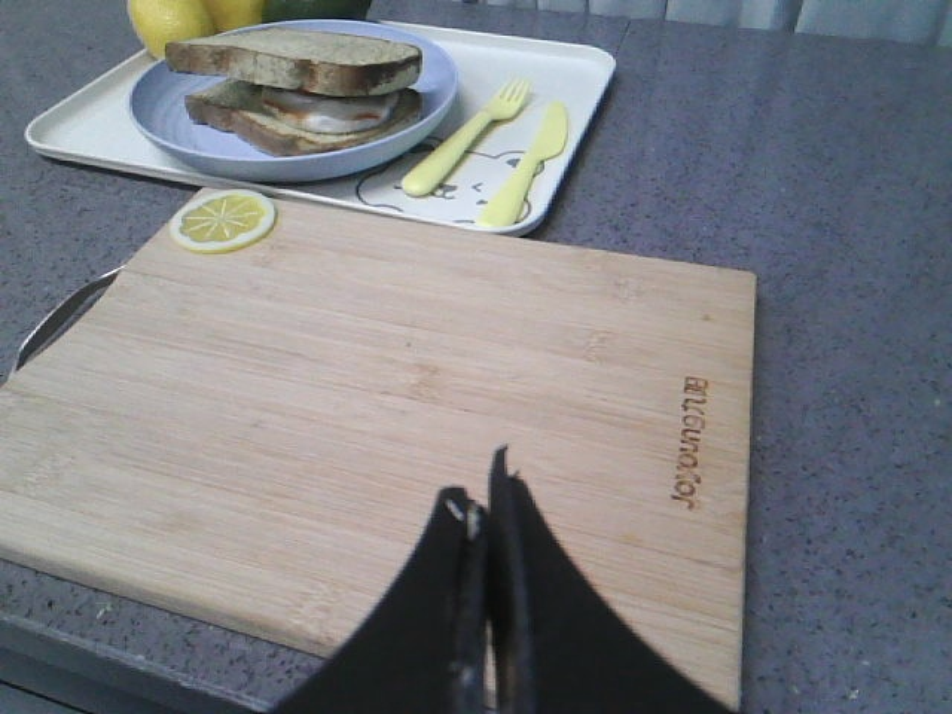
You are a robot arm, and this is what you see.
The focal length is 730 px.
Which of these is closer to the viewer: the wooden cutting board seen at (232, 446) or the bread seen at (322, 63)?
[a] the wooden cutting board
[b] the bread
a
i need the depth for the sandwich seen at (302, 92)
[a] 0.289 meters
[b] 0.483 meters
b
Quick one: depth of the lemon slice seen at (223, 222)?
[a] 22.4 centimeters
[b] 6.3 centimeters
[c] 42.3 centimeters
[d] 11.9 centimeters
c
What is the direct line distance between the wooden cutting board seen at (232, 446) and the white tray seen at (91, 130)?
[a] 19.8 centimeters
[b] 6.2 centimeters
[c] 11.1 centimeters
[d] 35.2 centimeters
d
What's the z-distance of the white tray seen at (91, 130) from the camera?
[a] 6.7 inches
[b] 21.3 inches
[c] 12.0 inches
b
